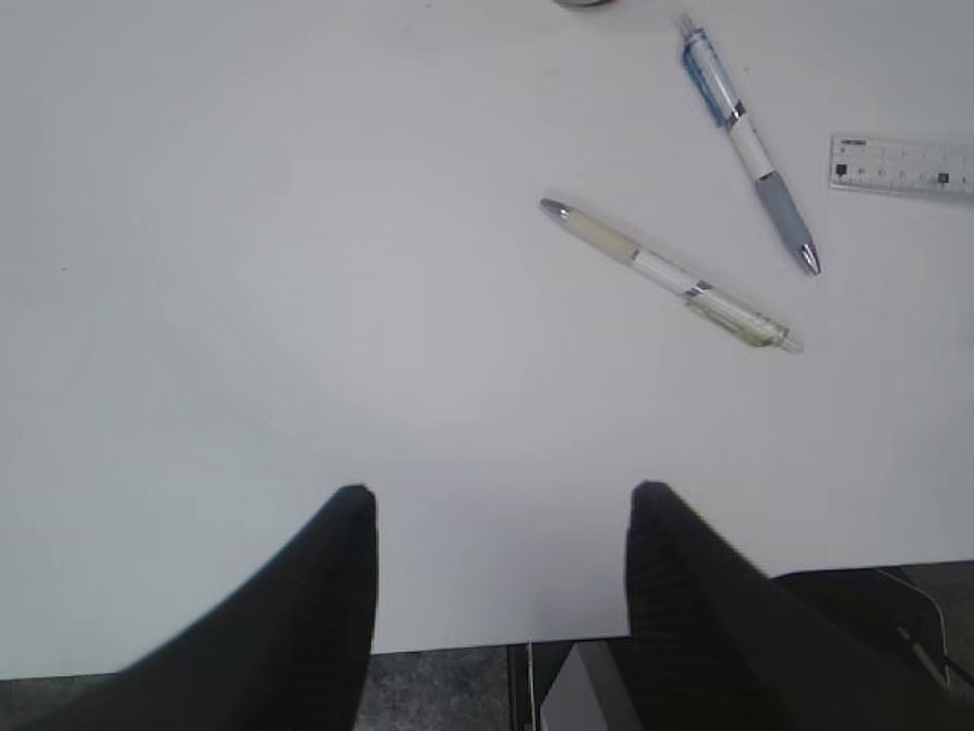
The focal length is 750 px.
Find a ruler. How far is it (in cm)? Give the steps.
Location: (868, 163)
Edges: (900, 193), (905, 140)
Apparent size = sqrt((905 - 900)^2 + (193 - 140)^2) = 53 px
Actual size ≈ 2.8 cm
Depth = focal length * actual size / apparent size = 750 * 2.8 / 53 = 39.6 cm
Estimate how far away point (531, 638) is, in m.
0.36
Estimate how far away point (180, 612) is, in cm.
36.2
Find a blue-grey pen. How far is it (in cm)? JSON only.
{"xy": [702, 61], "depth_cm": 38.2}
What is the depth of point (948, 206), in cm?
38.6
